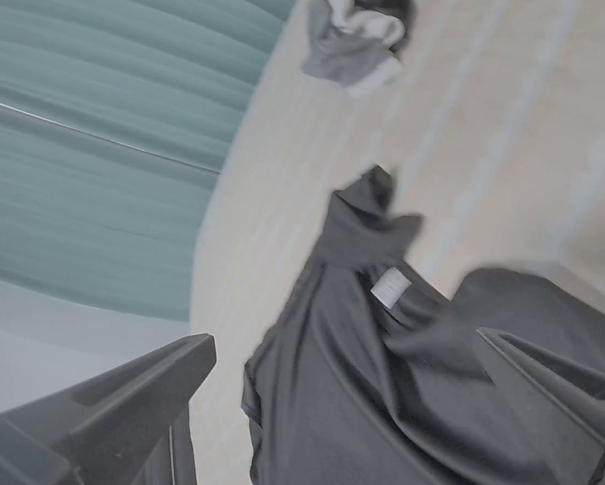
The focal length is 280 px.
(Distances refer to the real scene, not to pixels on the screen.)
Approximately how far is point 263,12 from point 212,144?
0.824 m

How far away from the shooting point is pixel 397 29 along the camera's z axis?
27.9cm

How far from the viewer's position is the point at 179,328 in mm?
2646

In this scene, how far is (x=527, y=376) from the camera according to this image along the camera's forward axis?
0.058 meters

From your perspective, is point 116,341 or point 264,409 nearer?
point 264,409

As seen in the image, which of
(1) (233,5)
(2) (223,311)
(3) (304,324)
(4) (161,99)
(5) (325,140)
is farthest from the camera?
(4) (161,99)

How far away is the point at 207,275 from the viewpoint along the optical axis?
1.133 m

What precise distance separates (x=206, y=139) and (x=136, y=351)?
6.278 feet

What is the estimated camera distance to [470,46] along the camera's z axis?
0.206 meters

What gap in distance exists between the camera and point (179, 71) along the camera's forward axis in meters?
1.299

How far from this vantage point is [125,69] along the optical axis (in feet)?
3.980

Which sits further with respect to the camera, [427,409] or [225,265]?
[225,265]

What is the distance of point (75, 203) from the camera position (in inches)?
64.84

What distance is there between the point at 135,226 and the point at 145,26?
1.305 meters

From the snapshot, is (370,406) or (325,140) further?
(325,140)

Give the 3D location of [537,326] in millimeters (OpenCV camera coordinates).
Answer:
(134, 55, 131)

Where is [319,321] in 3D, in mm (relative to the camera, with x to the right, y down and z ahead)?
(21, 101, 359)

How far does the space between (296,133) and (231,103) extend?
1.157 meters

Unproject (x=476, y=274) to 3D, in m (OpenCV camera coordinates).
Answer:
(0.121, 0.026, 0.177)

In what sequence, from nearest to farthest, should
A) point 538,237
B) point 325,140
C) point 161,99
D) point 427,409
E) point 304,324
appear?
point 538,237
point 427,409
point 304,324
point 325,140
point 161,99

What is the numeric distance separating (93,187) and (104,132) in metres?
0.404

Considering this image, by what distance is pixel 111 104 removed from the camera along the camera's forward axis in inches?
51.65

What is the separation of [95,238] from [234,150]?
1.438 meters
